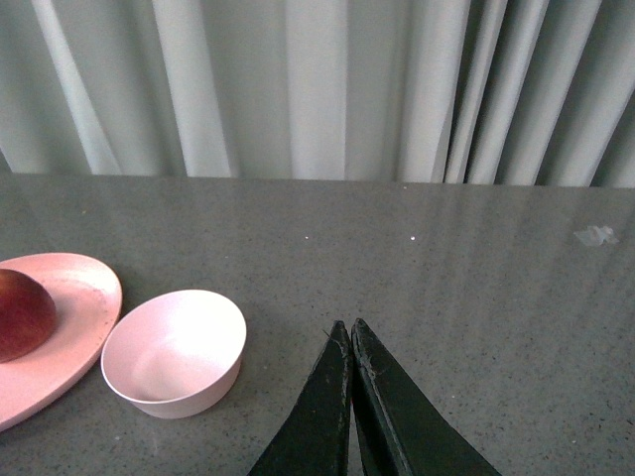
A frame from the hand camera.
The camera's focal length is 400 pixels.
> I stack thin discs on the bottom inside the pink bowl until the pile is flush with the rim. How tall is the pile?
~39 millimetres
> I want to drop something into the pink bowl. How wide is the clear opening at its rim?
~115 millimetres
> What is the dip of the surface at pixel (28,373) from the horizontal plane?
~1 deg
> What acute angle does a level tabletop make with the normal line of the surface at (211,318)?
~25 deg
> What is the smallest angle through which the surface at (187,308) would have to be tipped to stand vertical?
~25 deg
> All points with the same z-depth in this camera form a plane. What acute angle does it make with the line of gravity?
~36 deg
